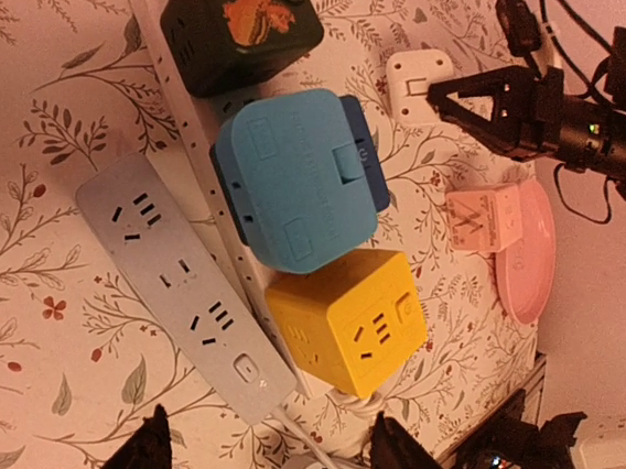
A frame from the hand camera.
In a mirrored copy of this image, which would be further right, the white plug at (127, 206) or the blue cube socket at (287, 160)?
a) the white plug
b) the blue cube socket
a

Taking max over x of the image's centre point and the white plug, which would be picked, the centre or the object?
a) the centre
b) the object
a

